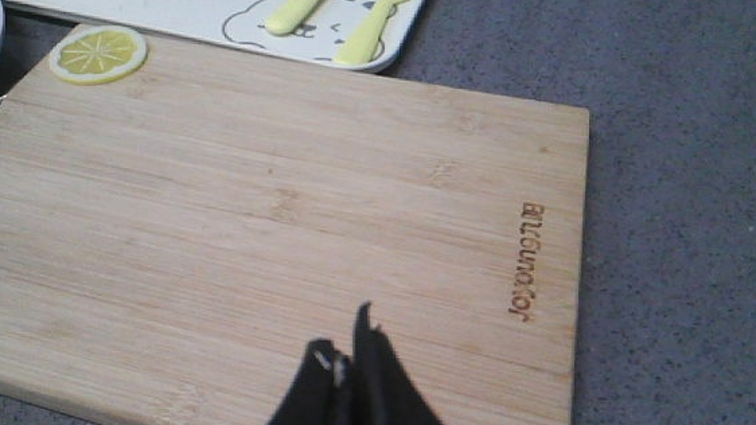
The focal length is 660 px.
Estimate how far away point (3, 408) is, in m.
0.27
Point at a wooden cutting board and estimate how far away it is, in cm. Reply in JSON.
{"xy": [136, 248], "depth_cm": 31.1}
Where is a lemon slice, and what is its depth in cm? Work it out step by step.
Pixel: (97, 54)
Edge pixels: (49, 55), (145, 55)
Span in the image = 145 - 49 = 96 px
Physical span ~ 6.0 cm
Depth = focal length * physical span / span in the image = 660 * 6.0 / 96 = 41.2 cm
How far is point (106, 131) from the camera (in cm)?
36.9
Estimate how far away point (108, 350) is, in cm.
27.5
